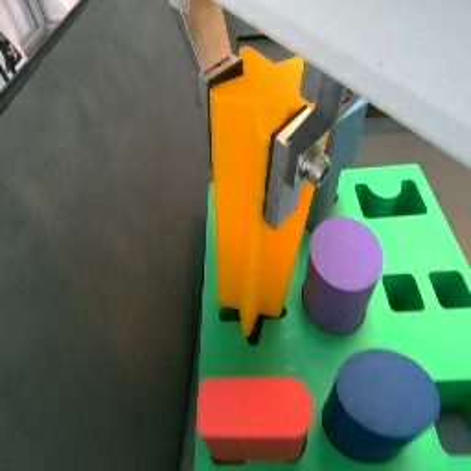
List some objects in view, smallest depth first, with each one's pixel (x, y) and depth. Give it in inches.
blue cylinder: [378, 402]; 6.1 in
red block: [240, 418]; 6.1 in
purple cylinder: [344, 264]; 7.8 in
green shape sorting board: [420, 308]; 9.3 in

